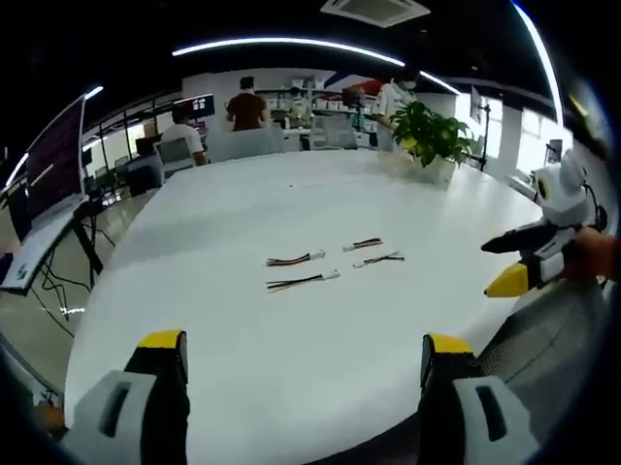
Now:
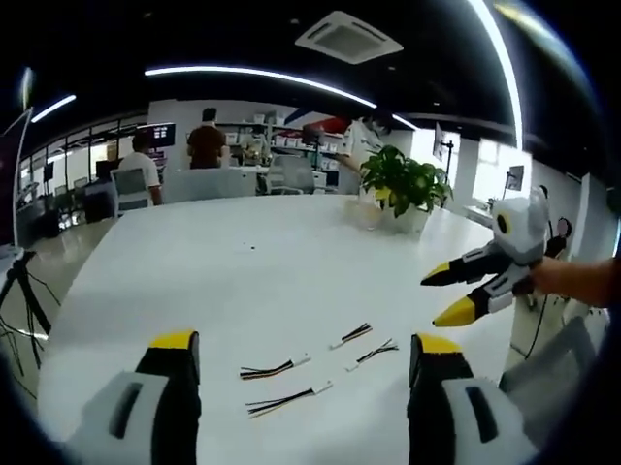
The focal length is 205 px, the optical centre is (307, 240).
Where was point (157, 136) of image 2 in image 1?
[196, 108]
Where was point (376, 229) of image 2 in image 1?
[406, 177]
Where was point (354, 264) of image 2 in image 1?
[378, 199]
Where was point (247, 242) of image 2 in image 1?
[286, 183]
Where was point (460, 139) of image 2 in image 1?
[502, 107]
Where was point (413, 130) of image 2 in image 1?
[455, 94]
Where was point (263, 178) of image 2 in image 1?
[306, 139]
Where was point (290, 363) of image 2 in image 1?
[308, 256]
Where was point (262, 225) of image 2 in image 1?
[301, 171]
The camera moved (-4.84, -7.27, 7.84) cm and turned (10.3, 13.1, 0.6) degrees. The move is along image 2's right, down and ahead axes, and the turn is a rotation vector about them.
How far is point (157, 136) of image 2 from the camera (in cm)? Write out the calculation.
Same point in image 1: (196, 108)
Lens distortion: too large to triangulate
Depth ≈ 214.3 cm
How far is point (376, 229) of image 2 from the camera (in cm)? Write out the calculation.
Same point in image 1: (406, 177)
Lens distortion: too large to triangulate
Depth ≈ 75.9 cm
